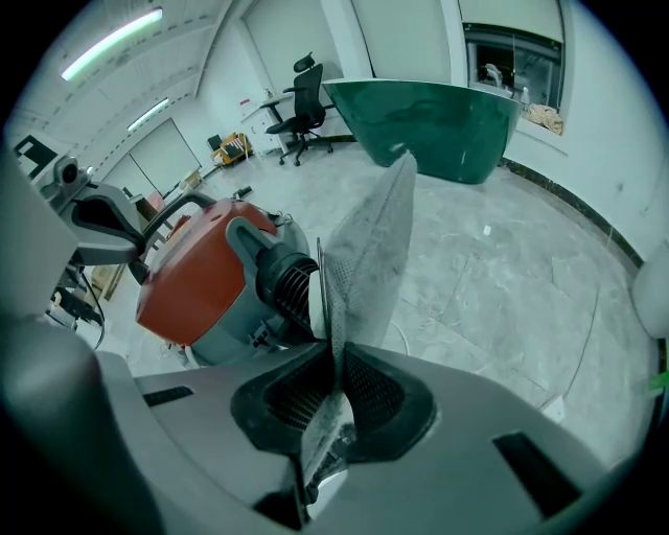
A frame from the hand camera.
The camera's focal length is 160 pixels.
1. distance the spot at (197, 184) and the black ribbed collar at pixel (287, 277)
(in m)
Looks like 5.177 m.
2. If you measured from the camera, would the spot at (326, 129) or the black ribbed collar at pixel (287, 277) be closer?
Closer: the black ribbed collar at pixel (287, 277)
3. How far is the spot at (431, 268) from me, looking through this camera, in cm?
That's 49.7 cm.
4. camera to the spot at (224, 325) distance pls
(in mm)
I'd say 134 mm.
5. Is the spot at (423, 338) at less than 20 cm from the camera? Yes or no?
no
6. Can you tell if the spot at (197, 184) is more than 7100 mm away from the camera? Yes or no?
no
